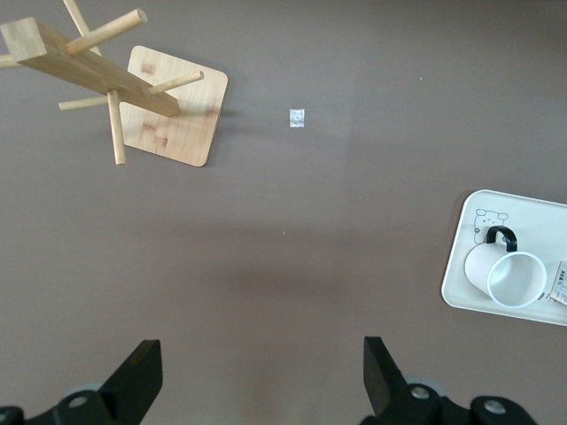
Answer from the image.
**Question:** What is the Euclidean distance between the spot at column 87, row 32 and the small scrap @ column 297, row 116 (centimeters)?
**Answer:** 32.4 cm

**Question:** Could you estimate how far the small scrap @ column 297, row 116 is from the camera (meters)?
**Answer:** 0.577 m

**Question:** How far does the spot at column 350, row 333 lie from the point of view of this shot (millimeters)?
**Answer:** 641 mm

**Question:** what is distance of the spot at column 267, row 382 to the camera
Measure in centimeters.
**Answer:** 65.5 cm

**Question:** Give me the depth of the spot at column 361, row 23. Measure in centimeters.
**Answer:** 55.5 cm

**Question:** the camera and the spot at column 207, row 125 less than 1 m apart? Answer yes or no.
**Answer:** Yes

